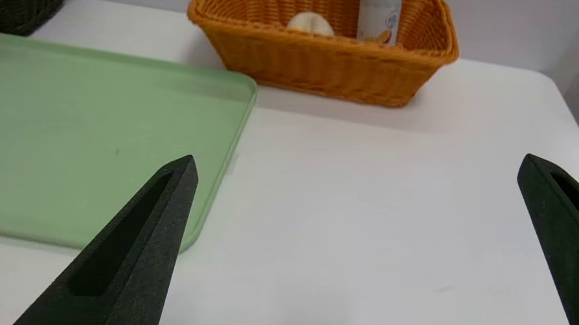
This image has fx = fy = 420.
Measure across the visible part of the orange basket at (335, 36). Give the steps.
Physical size: about 28.1 cm
Endpoints: (187, 11), (457, 58)
Size in pixels = sqrt((457 - 187)^2 + (58 - 11)^2) = 274 px
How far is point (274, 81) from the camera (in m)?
0.504
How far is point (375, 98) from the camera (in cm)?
49.7
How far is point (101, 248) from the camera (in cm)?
8.8
